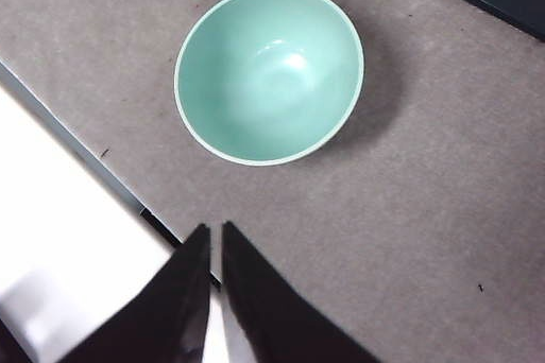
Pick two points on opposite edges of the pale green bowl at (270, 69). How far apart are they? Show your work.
Physical span ≈ 11.6 cm
Edges: (200, 143), (337, 6)
Span in pixels = √((337 - 200)² + (143 - 6)²) = 194 px
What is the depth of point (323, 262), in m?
0.312
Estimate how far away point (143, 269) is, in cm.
35.0
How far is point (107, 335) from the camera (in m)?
0.074
